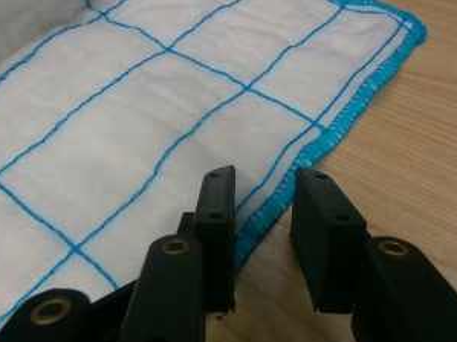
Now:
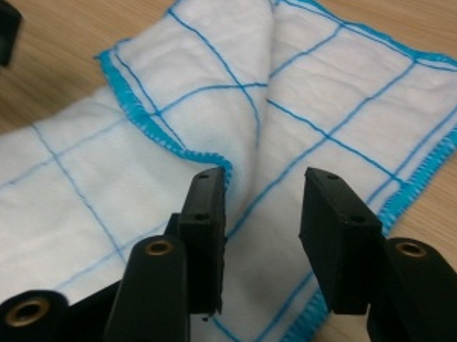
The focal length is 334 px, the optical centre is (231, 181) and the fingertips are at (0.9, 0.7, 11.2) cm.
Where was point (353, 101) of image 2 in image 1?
[275, 50]
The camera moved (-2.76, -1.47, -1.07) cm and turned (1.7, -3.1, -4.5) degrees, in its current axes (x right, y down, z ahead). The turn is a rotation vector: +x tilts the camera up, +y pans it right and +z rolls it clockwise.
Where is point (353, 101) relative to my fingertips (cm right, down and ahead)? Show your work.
Match in image 1: (275, 50)
Lens distortion: small
With the camera's turn undone = (275, 50) rotated by (-1.7, 3.1, 4.5) degrees = (303, 65)
Disparity in x = 303 - 353 = -50 px
Pixels from centre = 303 - 231 = 72 px
Depth = (focal length * move right - pixels from centre * move ahead) / disparity = (334 * (-2.76) - 72 * (-1.07)) / (-50) = (-921.84 - (-77.04)) / (-50) = -844.8 / (-50) = 16.9 cm
Right of the camera = (x - centre x) * depth / focal length = (353 - 231) * 16.9 / 334 = 6.2 cm
Down from the camera = (y - centre y) * depth / focal length = (101 - 181) * 16.9 / 334 = -4.0 cm
From the fingertips = (right, down, depth) - fingertips = (6.2, -4.0, 16.9) - (0.9, 0.7, 11.2) = (5.3, -4.7, 5.7) cm
Would closing now pinch that exact spot? no
